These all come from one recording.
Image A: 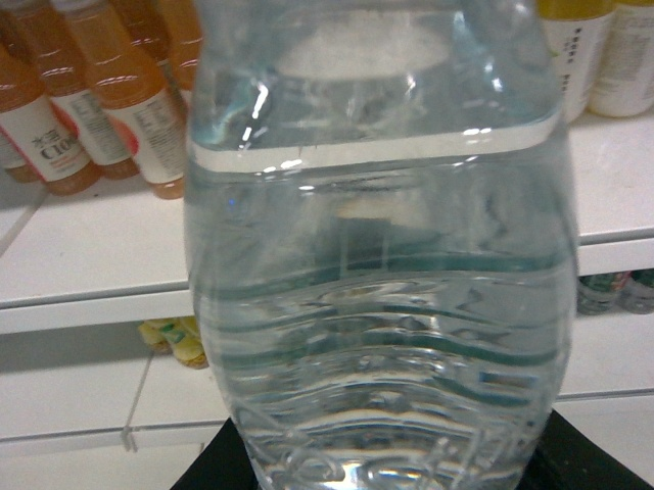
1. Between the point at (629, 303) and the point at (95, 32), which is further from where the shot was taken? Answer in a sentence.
Of the point at (95, 32) and the point at (629, 303), the one farther from the camera is the point at (629, 303).
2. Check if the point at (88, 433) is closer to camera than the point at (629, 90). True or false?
False.
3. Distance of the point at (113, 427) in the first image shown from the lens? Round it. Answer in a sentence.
The point at (113, 427) in the first image shown lies at roughly 58 cm from the camera.
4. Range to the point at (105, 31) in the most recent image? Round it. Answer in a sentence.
Relative to the camera, the point at (105, 31) in the most recent image sits at a depth of 33 cm.
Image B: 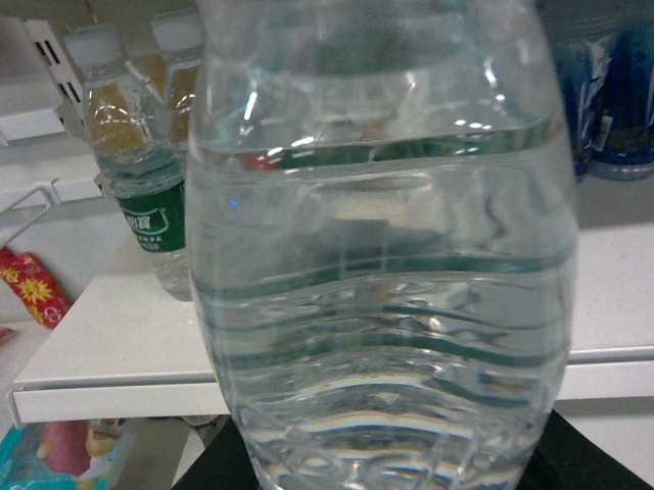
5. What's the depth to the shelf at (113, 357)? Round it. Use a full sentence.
The distance between the camera and the shelf at (113, 357) comes out to 34 cm.
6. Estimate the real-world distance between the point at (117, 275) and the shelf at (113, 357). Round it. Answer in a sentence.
As the crow flies, the point at (117, 275) to the shelf at (113, 357) is 13 cm.
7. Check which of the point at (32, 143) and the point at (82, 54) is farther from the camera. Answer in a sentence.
Of the point at (32, 143) and the point at (82, 54), the more distant from the viewpoint is the point at (32, 143).
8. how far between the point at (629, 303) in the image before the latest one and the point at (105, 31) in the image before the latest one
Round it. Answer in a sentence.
The estimated distance from the point at (105, 31) in the image before the latest one to the point at (629, 303) in the image before the latest one is 69 cm.
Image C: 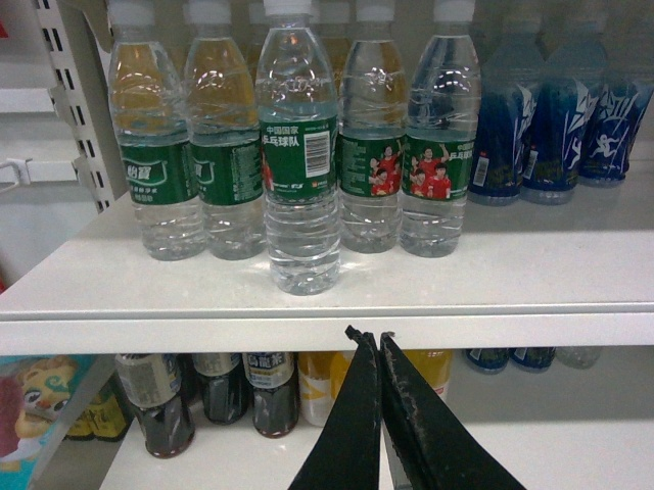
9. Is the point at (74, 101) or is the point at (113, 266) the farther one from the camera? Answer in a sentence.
Measured from the camera, the farther of the point at (74, 101) and the point at (113, 266) is the point at (74, 101).
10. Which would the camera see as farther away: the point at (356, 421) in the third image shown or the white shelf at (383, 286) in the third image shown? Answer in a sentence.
Given the point at (356, 421) in the third image shown and the white shelf at (383, 286) in the third image shown, the farther one from the lens is the white shelf at (383, 286) in the third image shown.
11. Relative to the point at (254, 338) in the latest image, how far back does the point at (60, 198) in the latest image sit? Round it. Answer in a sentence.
The additional distance from the camera to the point at (60, 198) in the latest image, beyond the point at (254, 338) in the latest image, is 31 cm.
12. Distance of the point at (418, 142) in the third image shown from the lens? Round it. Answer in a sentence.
Seen from the camera, the point at (418, 142) in the third image shown lies at a depth of 36 cm.
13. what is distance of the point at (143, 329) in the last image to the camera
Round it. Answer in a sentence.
Judging by eye, the point at (143, 329) in the last image is 33 cm from the camera.
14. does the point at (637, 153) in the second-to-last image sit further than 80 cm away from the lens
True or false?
False.
